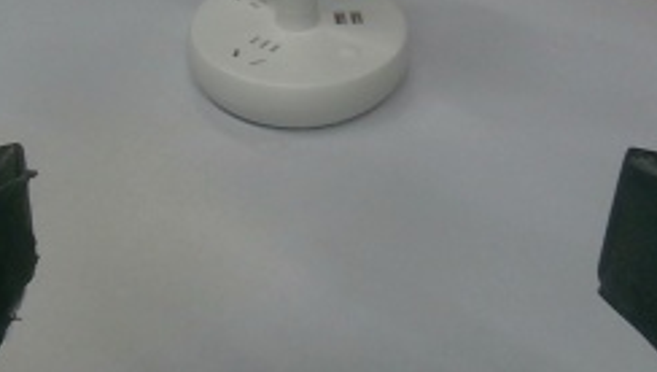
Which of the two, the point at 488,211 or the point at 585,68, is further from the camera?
the point at 585,68

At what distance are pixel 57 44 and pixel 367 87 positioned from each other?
19.3 cm

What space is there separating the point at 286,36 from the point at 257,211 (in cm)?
9.7

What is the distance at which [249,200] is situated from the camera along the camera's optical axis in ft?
0.85

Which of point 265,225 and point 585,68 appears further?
point 585,68

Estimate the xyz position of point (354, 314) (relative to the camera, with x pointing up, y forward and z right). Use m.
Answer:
(-0.047, 0.224, 0.008)

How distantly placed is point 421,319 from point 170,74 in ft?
0.62

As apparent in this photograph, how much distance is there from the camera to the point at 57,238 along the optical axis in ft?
0.78

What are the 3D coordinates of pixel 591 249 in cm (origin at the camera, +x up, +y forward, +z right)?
(-2.4, 25.0, 10.3)

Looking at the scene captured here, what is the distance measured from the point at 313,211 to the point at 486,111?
0.361ft

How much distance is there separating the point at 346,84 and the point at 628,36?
191 mm

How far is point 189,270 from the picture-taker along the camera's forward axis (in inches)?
9.13

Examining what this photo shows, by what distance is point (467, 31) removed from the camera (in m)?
0.36

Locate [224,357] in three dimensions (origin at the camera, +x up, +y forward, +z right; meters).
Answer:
(-0.060, 0.209, -0.037)

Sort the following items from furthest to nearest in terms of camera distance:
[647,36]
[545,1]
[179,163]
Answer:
[545,1] > [647,36] > [179,163]

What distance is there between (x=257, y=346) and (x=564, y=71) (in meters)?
0.23

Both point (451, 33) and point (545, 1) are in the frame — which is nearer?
point (451, 33)

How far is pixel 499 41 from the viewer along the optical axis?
0.35m

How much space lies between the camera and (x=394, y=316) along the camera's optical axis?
224mm

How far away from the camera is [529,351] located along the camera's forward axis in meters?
0.22

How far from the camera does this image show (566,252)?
249 millimetres

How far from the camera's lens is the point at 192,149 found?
278 millimetres

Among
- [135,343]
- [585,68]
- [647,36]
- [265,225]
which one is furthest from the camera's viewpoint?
[647,36]
